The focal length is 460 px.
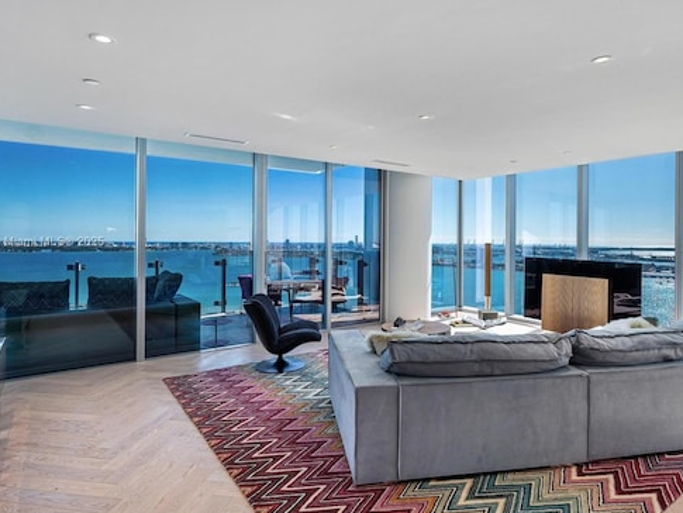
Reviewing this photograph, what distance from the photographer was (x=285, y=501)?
2.43 metres

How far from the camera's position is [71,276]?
16.3ft

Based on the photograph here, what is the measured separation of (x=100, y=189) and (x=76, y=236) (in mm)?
546

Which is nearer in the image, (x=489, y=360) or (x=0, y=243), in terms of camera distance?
(x=489, y=360)

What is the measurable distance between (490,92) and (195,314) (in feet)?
13.9

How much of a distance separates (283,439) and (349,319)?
3935mm

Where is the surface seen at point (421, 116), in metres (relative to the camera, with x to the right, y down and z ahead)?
(0.67, -1.15, 3.68)

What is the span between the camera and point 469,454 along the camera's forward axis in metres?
2.53

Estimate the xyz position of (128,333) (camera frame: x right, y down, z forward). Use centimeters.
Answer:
(-233, 84, 525)

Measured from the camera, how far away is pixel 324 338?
6156mm

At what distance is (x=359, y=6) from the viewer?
1.98 metres

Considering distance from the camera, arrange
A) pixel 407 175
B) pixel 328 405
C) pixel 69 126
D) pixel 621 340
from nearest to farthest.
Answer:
pixel 621 340 → pixel 328 405 → pixel 69 126 → pixel 407 175

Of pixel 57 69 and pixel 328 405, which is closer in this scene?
pixel 57 69

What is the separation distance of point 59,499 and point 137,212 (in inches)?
131

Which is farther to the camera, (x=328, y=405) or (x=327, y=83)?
(x=328, y=405)

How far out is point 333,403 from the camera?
3601 millimetres

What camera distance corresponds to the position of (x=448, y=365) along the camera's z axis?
2.53m

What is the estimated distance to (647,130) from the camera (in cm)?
390

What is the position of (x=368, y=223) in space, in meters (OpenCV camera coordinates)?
(0.44, -0.52, 7.15)

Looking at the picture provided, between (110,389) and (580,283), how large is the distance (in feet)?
18.1

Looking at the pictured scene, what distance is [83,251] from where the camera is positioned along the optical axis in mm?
5000

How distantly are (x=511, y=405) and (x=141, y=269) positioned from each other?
4271mm

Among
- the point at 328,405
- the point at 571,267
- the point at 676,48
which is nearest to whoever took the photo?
the point at 676,48
